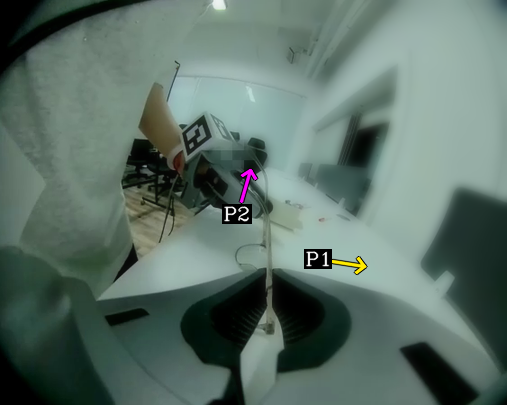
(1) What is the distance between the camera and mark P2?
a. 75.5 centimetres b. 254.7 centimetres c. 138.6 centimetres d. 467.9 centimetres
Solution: b. 254.7 centimetres
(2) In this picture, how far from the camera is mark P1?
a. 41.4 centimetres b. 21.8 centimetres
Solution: b. 21.8 centimetres
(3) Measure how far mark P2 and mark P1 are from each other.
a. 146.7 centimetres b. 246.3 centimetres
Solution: b. 246.3 centimetres
